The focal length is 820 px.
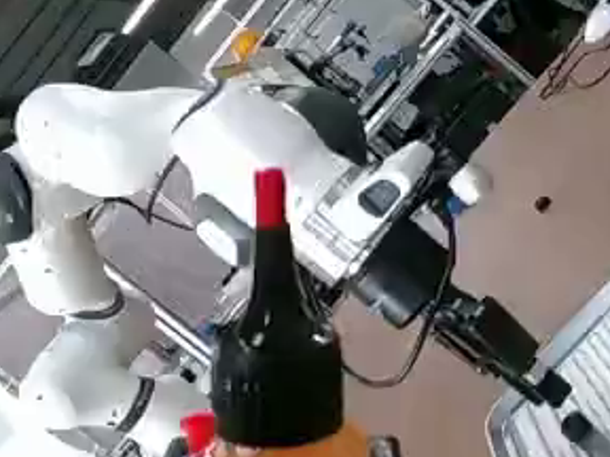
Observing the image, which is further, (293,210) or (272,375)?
(293,210)

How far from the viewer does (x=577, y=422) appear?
2.070 ft

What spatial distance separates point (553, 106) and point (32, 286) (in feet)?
2.984

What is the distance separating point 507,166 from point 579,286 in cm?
62.2

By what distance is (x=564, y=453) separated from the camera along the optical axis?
0.630m

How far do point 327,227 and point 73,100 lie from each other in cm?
49.9

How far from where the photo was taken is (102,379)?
112.6 cm

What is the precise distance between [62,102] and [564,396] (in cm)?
64.8

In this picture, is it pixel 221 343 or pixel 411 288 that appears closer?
pixel 221 343

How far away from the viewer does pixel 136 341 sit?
1.204 m

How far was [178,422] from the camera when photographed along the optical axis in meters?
1.188

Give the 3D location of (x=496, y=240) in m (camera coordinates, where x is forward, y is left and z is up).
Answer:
(1.178, -0.277, -0.016)

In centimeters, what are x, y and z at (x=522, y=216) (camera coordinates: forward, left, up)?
(114.7, -30.7, 1.7)

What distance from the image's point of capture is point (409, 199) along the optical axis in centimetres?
57.0

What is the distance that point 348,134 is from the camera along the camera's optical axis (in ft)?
2.254

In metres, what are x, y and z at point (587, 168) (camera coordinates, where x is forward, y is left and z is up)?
(1.049, -0.368, 0.079)

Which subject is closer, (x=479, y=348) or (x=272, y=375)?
(x=272, y=375)

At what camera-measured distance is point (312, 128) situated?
0.663 m

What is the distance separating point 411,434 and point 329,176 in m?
0.442

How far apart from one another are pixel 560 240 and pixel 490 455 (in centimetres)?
31.8

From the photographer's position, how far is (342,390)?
136 millimetres
